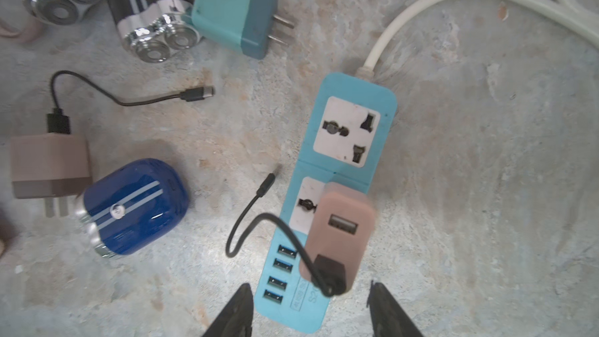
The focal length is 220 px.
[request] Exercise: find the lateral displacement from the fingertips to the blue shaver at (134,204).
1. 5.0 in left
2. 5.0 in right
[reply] 1
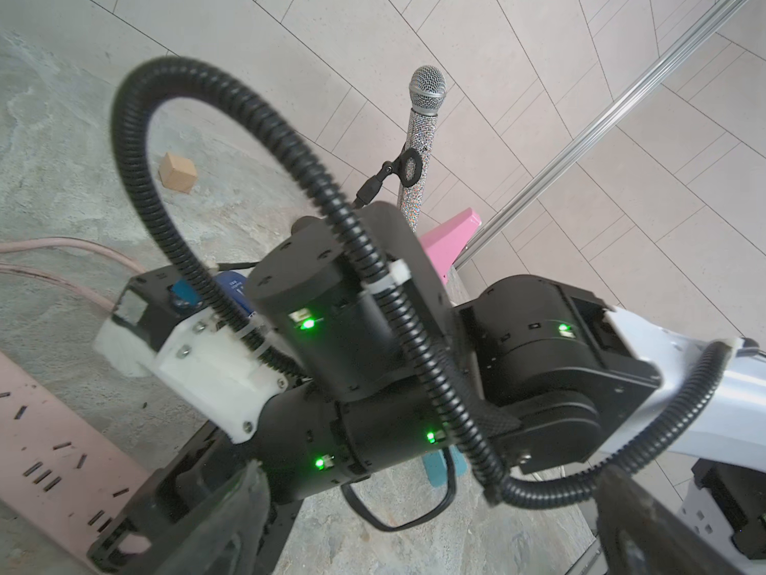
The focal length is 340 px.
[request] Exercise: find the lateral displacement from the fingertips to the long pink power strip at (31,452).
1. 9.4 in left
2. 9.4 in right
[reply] 1
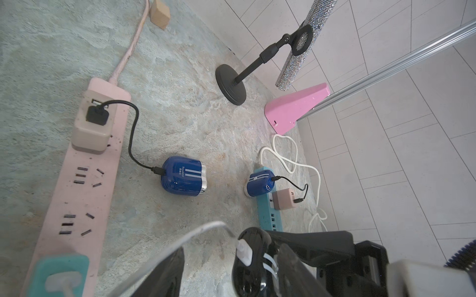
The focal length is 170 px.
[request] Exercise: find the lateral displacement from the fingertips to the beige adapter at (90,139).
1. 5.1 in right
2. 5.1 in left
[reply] 2
